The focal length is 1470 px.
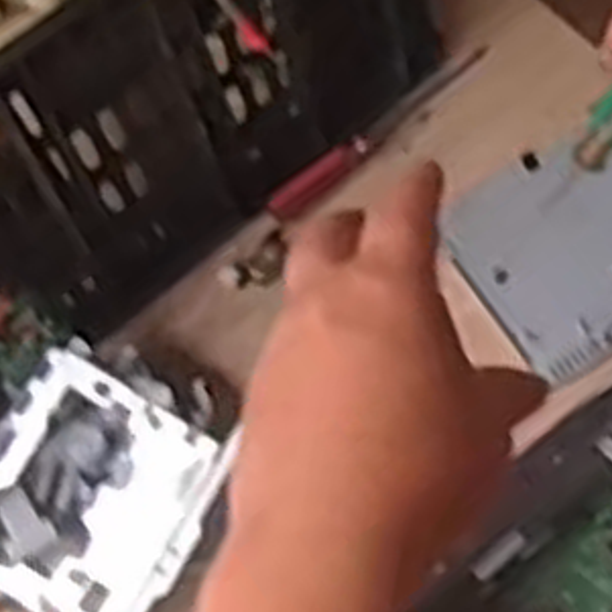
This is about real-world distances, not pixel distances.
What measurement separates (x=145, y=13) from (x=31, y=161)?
0.355 ft

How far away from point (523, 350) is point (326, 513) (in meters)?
0.60

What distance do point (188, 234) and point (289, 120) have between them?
0.10 m

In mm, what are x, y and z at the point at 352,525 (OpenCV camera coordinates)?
(12, 54, 367)

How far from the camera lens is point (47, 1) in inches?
33.76

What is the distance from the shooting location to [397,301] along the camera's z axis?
1.354 ft

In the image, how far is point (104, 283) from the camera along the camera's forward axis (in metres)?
0.99

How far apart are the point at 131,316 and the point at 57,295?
6.7 centimetres

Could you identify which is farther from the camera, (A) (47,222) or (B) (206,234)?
(B) (206,234)

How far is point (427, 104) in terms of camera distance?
105.9cm

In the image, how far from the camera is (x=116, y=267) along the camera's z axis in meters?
0.99

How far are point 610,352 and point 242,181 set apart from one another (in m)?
0.28

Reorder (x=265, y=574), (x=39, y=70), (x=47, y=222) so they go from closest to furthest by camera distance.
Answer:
1. (x=265, y=574)
2. (x=39, y=70)
3. (x=47, y=222)

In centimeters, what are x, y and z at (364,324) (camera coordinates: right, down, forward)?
(1.6, 0.5, 40.9)

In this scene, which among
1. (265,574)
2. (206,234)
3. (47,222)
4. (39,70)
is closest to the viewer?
(265,574)

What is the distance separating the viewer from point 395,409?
38.7cm

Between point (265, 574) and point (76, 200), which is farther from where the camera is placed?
point (76, 200)

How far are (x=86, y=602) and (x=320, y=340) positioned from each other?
1.706 feet

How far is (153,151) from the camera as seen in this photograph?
0.93 m

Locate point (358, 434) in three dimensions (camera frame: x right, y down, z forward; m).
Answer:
(0.014, 0.033, 0.382)

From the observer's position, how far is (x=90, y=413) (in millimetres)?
943

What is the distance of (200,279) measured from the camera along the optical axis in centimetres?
102.5
